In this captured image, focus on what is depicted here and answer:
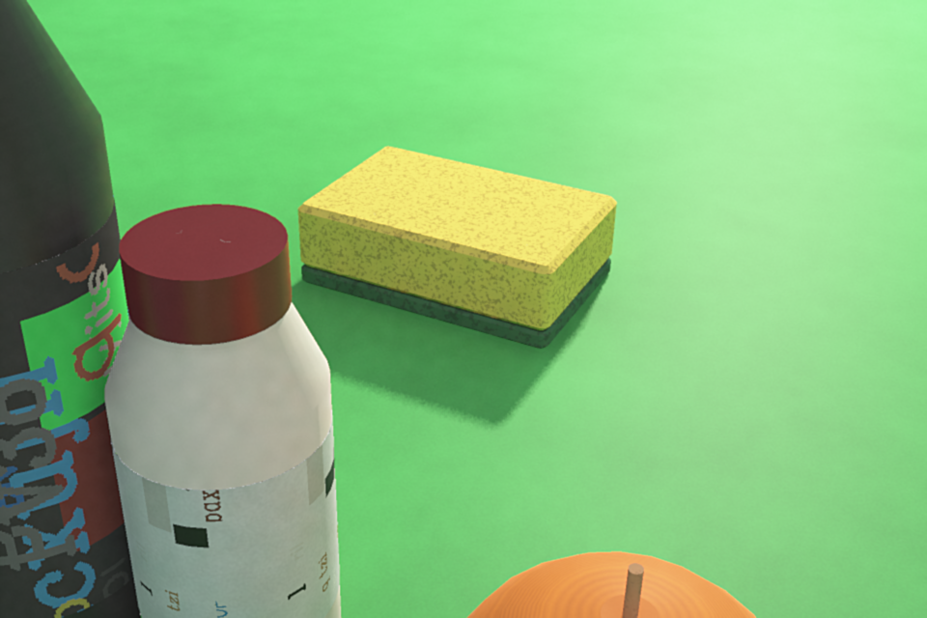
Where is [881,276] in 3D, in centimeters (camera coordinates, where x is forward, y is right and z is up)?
(41.2, 14.7, 1.1)

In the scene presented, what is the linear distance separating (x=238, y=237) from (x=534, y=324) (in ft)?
0.534

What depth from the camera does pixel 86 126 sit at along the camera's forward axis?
0.701 ft

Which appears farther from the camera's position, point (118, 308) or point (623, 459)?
point (623, 459)

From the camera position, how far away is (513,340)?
36.9 centimetres

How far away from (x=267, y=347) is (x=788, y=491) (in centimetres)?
16.1

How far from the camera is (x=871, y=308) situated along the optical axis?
0.393m

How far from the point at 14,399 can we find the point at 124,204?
24.3 cm

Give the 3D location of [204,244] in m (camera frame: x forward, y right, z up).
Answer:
(0.211, -0.047, 0.012)

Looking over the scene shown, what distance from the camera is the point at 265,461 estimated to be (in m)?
0.215

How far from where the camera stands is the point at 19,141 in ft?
0.656

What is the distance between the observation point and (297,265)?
411 millimetres

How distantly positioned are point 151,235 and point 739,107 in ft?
1.290

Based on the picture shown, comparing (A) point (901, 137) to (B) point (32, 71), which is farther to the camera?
(A) point (901, 137)

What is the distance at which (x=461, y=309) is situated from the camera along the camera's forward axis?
0.375m

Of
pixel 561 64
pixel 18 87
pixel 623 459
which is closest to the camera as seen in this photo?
pixel 18 87

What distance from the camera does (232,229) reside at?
21.6 cm
